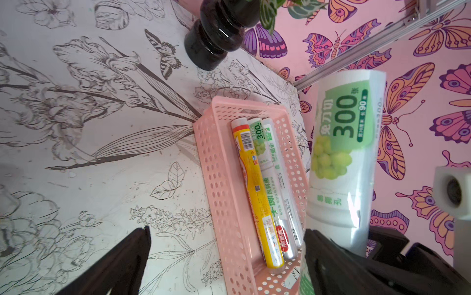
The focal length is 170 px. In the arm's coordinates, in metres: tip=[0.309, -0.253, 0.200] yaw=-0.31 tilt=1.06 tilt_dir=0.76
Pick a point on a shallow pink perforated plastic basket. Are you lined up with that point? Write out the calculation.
Shallow pink perforated plastic basket: at (247, 277)
Where the gripper would land if lowered vertically: (138, 228)
Gap right in the picture ≈ 0.143 m
Gap up in the picture ≈ -0.063 m
Picture right, in the arm's axes = (cos(yaw), sin(yaw)) = (cos(-0.31), sin(-0.31)) = (0.952, -0.305)
Picture up, in the arm's axes = (-sin(yaw), cos(yaw)) = (0.305, 0.952)
Move = gap right × picture right + gap up × picture up = 0.143 × (0.952, -0.305) + (-0.063) × (0.305, 0.952) = (0.117, -0.104) m
Target = tip + move = (0.309, -0.253) + (0.117, -0.104) = (0.426, -0.357) m
Distance to move = √(0.117² + (-0.104)²) = 0.157 m
Lined up (within 0.02 m)? 0.157 ≥ 0.02, so no
